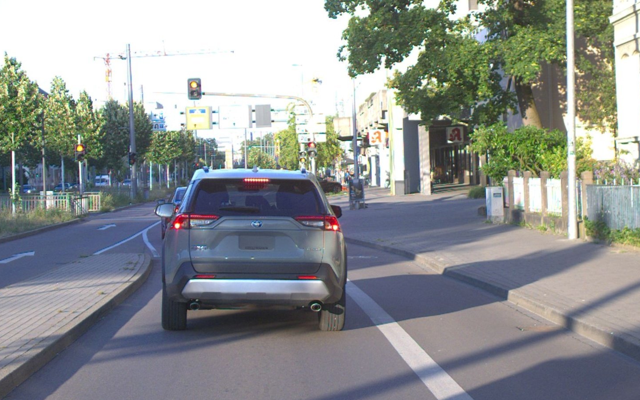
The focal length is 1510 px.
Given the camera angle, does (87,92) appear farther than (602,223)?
Yes

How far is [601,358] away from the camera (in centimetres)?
1365

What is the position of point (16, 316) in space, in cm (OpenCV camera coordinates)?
(-329, 125, 1632)

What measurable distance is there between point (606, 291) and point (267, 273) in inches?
253

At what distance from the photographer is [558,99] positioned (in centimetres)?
4971

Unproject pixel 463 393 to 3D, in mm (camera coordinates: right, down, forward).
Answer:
(1061, 1417, 11198)

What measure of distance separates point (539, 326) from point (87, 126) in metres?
60.9

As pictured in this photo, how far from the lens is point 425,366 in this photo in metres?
12.9

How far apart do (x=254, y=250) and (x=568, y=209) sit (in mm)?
20355

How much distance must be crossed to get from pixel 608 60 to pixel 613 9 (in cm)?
560

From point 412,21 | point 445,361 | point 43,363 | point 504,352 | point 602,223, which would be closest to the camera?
point 43,363

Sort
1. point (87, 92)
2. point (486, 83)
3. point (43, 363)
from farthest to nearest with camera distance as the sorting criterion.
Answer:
point (87, 92), point (486, 83), point (43, 363)

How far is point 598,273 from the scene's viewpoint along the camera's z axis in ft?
72.9

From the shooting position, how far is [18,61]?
183 feet

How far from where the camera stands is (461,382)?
11786mm

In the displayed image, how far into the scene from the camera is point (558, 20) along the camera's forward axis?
148 feet

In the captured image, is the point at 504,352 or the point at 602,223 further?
the point at 602,223

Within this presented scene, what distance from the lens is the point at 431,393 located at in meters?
11.2

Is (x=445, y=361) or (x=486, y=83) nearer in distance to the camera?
(x=445, y=361)

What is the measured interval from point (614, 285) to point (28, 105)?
39100mm

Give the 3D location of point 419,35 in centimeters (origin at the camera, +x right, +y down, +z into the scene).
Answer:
(284, -465, 4307)

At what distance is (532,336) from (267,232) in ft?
10.5

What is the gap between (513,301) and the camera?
2021 centimetres
